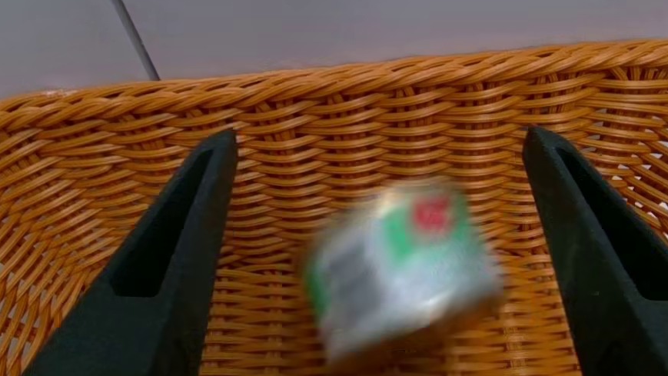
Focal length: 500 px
<question>Depth estimate for pixel (153,43), please. Answer in metres.</question>
<answer>0.17 metres</answer>
<question>How far is pixel (250,21) from where the picture was taken (metres)?</question>
<answer>0.17 metres</answer>
<question>What's the camera depth reading for pixel (440,172) (metres)?</question>
<answer>0.19 metres</answer>
<question>Along the viewing direction, how far away is pixel (227,96) (metres)?</question>
<answer>0.17 metres</answer>
<question>What's the depth of pixel (25,107) in this frame (metres)?</question>
<answer>0.18 metres</answer>
<question>What's the depth to pixel (135,161) (metres)?</question>
<answer>0.19 metres</answer>
<question>camera to pixel (271,233) distance pls
Answer in metres.</question>
<answer>0.21 metres</answer>
<question>Say how far pixel (440,172) is from pixel (250,21). Answer in metres.</question>
<answer>0.09 metres</answer>
